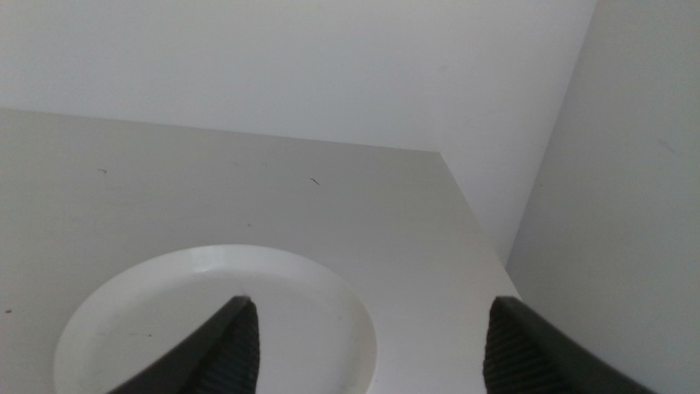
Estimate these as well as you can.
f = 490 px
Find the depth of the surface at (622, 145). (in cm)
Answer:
52.6 centimetres
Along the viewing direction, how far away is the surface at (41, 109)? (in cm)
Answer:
59.2 centimetres
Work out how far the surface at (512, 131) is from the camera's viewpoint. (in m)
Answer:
0.656 metres
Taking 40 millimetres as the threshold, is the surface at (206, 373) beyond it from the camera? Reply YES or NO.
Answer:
YES
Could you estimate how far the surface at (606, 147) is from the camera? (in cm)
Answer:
55.2 centimetres
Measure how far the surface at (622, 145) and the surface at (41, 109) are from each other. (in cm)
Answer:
66.2 centimetres
